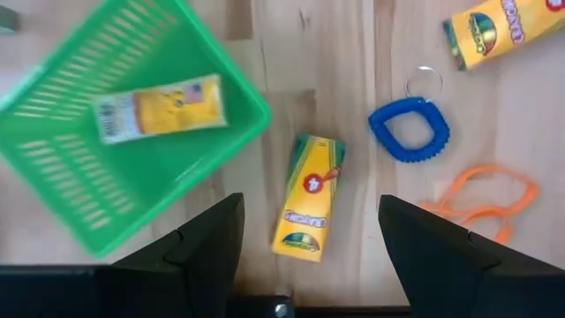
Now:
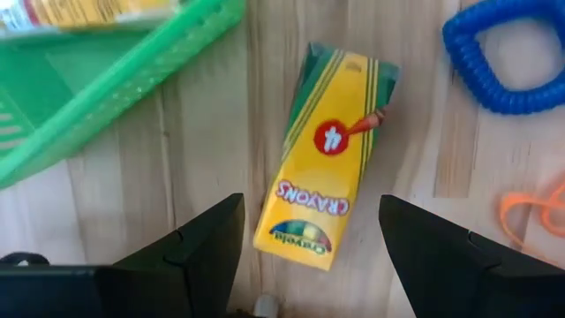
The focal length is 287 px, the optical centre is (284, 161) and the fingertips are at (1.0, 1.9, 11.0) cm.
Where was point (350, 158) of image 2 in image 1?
[325, 194]
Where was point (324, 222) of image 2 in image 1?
[313, 232]
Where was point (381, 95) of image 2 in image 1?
[338, 158]
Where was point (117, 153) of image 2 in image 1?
[183, 202]
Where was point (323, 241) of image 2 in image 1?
[314, 244]
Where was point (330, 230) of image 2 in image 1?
[318, 236]
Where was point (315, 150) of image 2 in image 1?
[304, 191]
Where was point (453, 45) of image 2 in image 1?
[374, 128]
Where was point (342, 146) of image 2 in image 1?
[320, 187]
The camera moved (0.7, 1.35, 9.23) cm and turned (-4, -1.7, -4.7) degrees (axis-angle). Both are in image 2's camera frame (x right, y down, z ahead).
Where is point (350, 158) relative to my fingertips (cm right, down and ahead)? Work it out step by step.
In image 1: (325, 194)
Lens distortion: small
Corrected for the turn = (325, 194) rotated by (4, 1.7, 4.7) degrees = (331, 178)
Shift in y = 178 - 158 = 20 px
Pixels from centre = 178 - 161 = 17 px
Depth = (focal length × move down - pixels from centre × move ahead) / shift = (287 × 1.35 - 17 × 9.23) / 20 = (387.45 - 156.91) / 20 = 230.54 / 20 = 11.5 cm
Right of the camera = (x - centre x) × depth / focal length = (350 - 284) × 11.5 / 287 = 2.6 cm
Down from the camera = (y - centre y) × depth / focal length = (158 - 161) × 11.5 / 287 = -0.1 cm
From the fingertips = (right, down, depth) - fingertips = (2.6, -0.1, 11.5) - (1.0, 1.9, 11.0) = (1.6, -2.0, 0.5) cm
Would closing now pinch that exact spot? maybe
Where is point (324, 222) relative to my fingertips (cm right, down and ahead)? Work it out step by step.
In image 1: (313, 232)
Lens distortion: small
Corrected for the turn = (313, 232) rotated by (4, 1.7, 4.7) degrees = (316, 214)
Shift in x = 316 - 324 = -8 px, too small to triangulate
Depth ≈ 12.7 cm
Right of the camera = (x - centre x) × depth / focal length = (324 - 284) × 12.7 / 287 = 1.8 cm
Down from the camera = (y - centre y) × depth / focal length = (222 - 161) × 12.7 / 287 = 2.7 cm
From the fingertips = (right, down, depth) - fingertips = (1.8, 2.7, 12.7) - (1.0, 1.9, 11.0) = (0.8, 0.8, 1.7) cm
Would closing now pinch that exact spot? maybe
